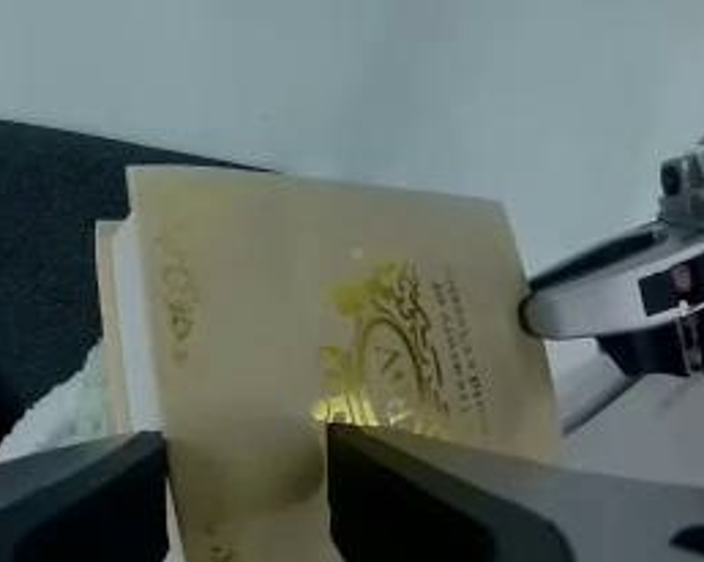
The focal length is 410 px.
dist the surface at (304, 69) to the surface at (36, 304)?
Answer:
296 millimeters.
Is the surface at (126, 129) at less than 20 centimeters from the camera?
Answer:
Nope.
